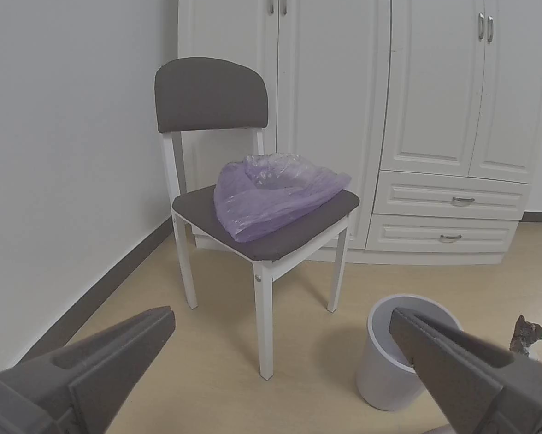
how much further is pixel x=363, y=260 than pixel x=339, y=191 from the cam -> 46.0 centimetres.
How far off is pixel x=487, y=276 from whoever took this picture? -> 87.7 centimetres.
quick q: pixel x=256, y=194 under 30 centimetres from the cam? -> No.
Less than 200 centimetres between the lens and pixel x=357, y=87? -> Yes.
i need the depth for pixel x=167, y=200 -> 125.4 centimetres.
I'm checking: pixel x=429, y=175 further than 30 centimetres from the camera? -> Yes.
What's the spatial distance between pixel x=339, y=191 and pixel x=487, y=276? -> 97.7 centimetres.
